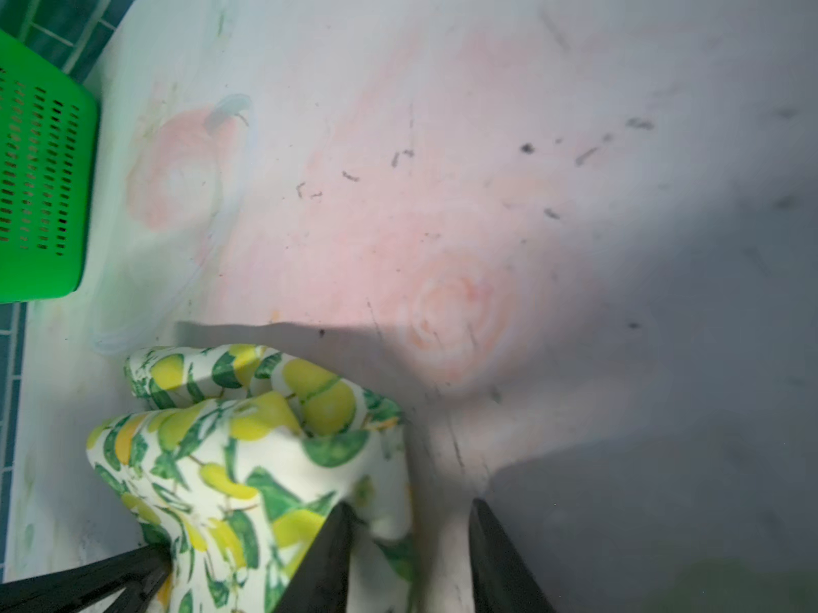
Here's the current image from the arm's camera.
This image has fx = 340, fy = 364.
For alignment with the perforated green plastic basket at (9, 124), what lateral step should the arm take? Roughly is fine. left 333 mm
how far ahead of the gripper tips is the perforated green plastic basket along its axis
Roughly is fine. 263 mm
To point directly at the perforated green plastic basket, which way does the arm need to shift in the wrist camera view, upward or downward? up
